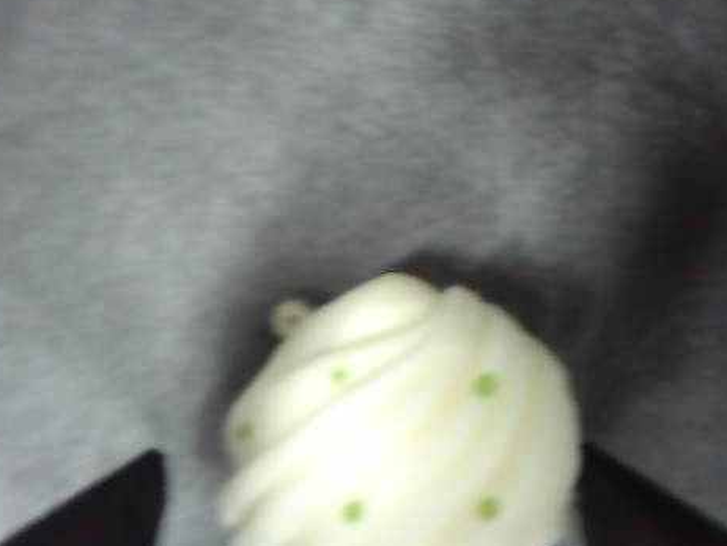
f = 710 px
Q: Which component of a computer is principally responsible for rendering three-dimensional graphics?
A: The graphics processing unit
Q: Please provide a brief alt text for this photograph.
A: Swirled, cream-coloured item on grey surface
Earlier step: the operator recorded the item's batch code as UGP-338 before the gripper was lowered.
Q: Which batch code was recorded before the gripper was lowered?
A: UGP-338
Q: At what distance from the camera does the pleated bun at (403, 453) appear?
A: 9.7cm
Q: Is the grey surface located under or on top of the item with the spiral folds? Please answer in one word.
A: Under
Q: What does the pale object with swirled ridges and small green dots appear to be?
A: It appears to be a toy or model shaped like a pleated bun or a swirl of cream.
